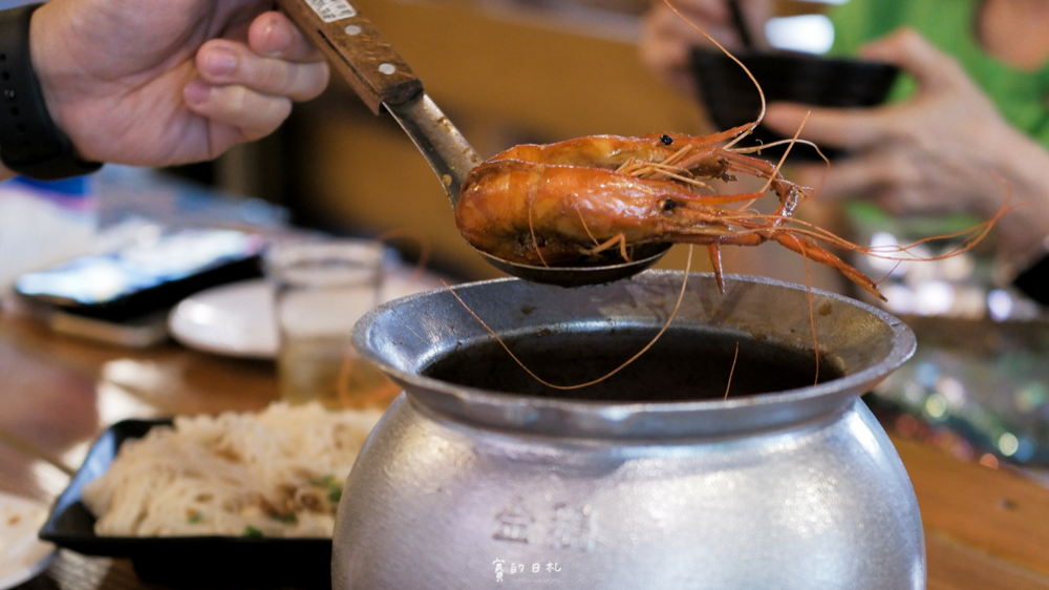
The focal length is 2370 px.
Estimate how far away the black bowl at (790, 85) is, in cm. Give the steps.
Edge pixels: (689, 56), (896, 81)
True size parallel to the image plane: about 11.4 cm
Size in pixels = sqrt((896 - 689)^2 + (81 - 56)^2) = 209 px
Depth = focal length * true size / size in pixels = 2370 * 11.4 / 209 = 129.3 cm
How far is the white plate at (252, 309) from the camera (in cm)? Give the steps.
Edge pixels: (174, 308), (432, 287)
True size parallel to the image plane: about 14.6 cm
Size in pixels = sqrt((432 - 174)^2 + (308 - 287)^2) = 259 px
Depth = focal length * true size / size in pixels = 2370 * 14.6 / 259 = 133.6 cm
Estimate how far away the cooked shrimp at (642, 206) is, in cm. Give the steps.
Edge pixels: (460, 230), (851, 243)
True size parallel to the image plane: about 16.2 cm
Size in pixels = sqrt((851 - 460)^2 + (243 - 230)^2) = 391 px
Depth = focal length * true size / size in pixels = 2370 * 16.2 / 391 = 98.2 cm
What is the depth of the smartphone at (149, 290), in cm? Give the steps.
Edge pixels: (28, 306), (263, 243)
True size parallel to the image plane: about 14.3 cm
Size in pixels = sqrt((263 - 28)^2 + (306 - 243)^2) = 243 px
Depth = focal length * true size / size in pixels = 2370 * 14.3 / 243 = 139.5 cm
